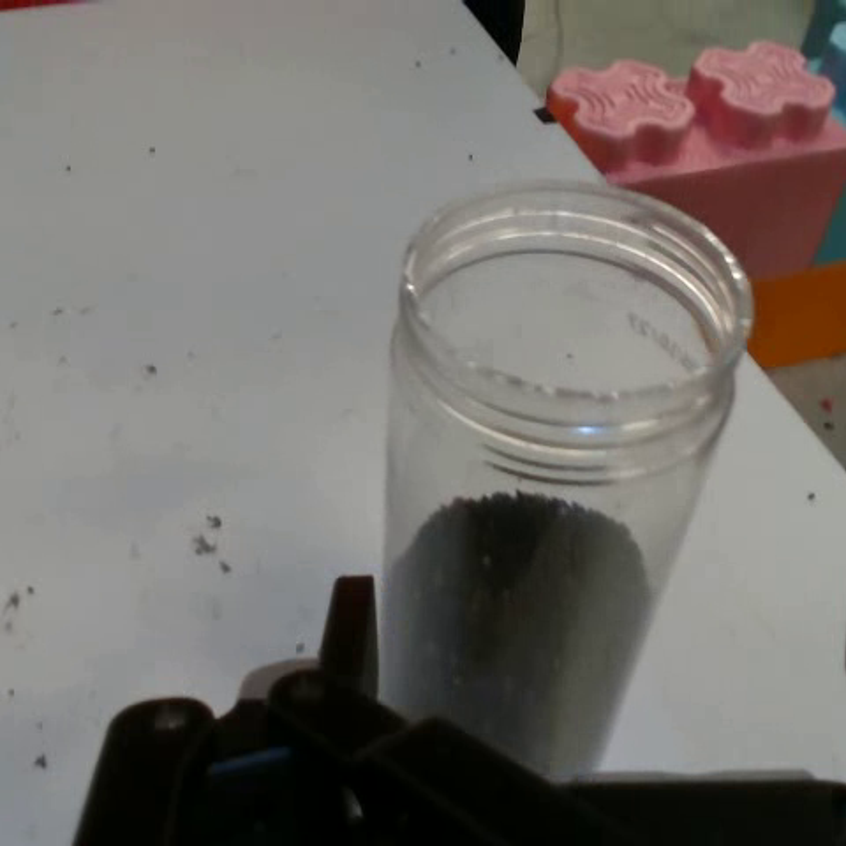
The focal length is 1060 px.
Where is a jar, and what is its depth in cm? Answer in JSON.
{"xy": [575, 318], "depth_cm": 21.9}
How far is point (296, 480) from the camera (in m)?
0.394
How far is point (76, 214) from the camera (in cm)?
50.2
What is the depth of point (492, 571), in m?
0.210
